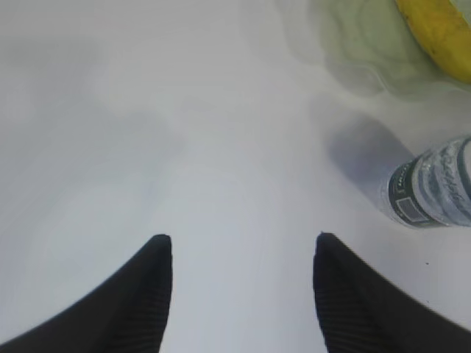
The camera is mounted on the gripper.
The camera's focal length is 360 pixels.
Input: From the jaws, how far left or right is the bottle? Roughly is fine.
Output: Right by 0.13 metres.
Input: Compute the distance along the gripper's forward axis from the finger tips to the bottle. Roughly is fine.
Output: 0.13 metres.
